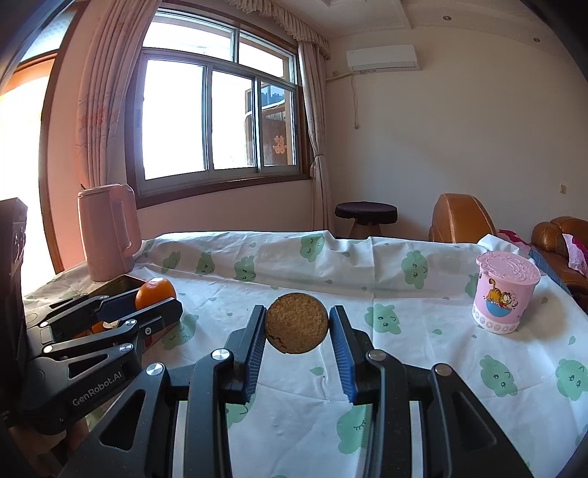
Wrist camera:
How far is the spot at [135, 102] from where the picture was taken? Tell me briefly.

The camera is 0.79 metres from the spot at [135, 102].

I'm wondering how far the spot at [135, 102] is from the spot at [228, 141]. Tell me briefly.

approx 0.84 metres

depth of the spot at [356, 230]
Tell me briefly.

2.04 metres from the camera.

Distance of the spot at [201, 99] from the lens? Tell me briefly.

It's roughly 1.23 metres from the lens.

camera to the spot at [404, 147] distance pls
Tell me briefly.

About 1.95 metres.

